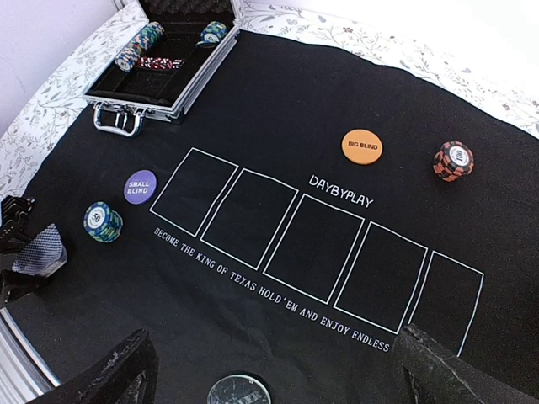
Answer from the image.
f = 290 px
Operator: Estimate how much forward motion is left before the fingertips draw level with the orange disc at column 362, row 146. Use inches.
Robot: 10.0
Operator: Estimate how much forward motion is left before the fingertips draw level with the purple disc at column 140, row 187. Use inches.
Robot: 9.6
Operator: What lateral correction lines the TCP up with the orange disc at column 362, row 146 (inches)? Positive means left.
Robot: -4.2
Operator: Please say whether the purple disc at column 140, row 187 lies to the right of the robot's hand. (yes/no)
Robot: no
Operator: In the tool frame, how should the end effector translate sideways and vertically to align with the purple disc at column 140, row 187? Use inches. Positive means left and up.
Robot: [6.4, -1.5]
